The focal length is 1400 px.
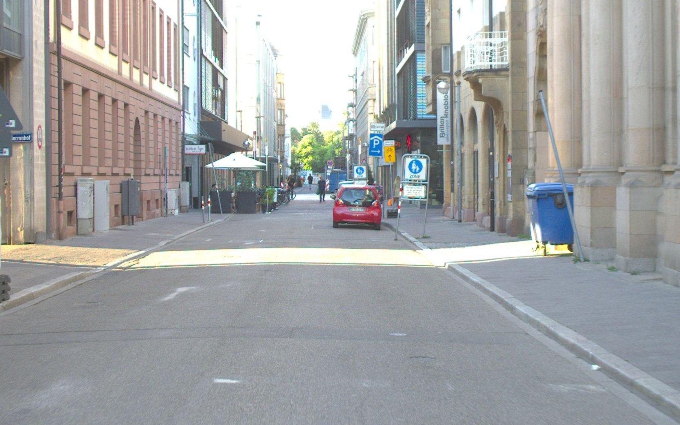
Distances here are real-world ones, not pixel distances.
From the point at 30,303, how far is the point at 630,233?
9.15m

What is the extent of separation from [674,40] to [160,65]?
34209 millimetres

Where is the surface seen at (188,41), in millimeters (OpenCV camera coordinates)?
(-6919, -7767, 63551)

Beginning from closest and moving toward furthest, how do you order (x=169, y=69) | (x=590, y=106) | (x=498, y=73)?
(x=590, y=106), (x=498, y=73), (x=169, y=69)

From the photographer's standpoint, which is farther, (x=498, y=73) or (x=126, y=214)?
(x=126, y=214)

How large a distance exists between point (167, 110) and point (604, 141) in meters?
32.4

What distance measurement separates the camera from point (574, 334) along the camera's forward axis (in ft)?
45.8

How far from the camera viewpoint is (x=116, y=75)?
137 ft

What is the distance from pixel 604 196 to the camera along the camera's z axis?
2381cm

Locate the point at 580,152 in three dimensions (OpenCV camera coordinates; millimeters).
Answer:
(4742, -1182, 27604)

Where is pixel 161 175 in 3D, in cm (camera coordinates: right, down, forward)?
(-668, -138, 5208)

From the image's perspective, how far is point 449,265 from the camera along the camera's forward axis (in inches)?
1074

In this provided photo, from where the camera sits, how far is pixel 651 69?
20926 millimetres

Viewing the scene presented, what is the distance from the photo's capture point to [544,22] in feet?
112

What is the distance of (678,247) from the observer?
730 inches

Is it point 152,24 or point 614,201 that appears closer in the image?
point 614,201

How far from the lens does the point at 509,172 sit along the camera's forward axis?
124ft

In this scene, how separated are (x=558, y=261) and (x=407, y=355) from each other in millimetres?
12873

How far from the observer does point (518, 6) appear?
121 feet

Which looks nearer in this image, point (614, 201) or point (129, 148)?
point (614, 201)

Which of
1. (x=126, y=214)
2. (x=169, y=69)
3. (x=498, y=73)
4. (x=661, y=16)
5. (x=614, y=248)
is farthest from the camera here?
(x=169, y=69)

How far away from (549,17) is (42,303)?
16.7m

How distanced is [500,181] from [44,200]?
1506 cm
